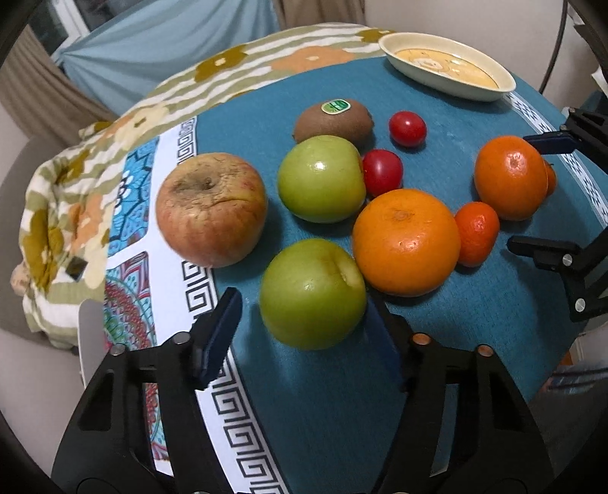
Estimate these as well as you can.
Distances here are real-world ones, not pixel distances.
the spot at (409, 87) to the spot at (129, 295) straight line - 360 mm
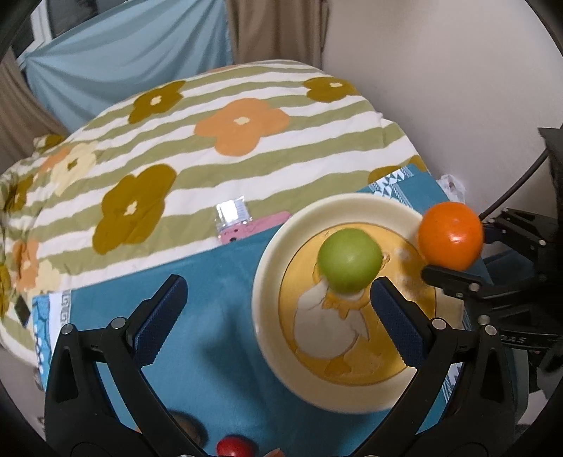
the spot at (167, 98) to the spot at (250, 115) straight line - 411 mm
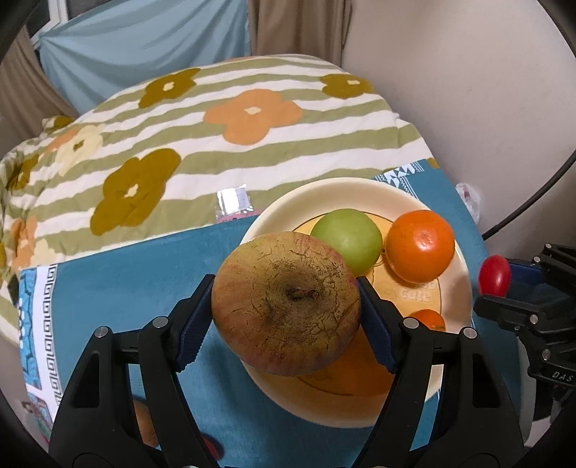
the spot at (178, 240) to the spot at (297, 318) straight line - 160 mm
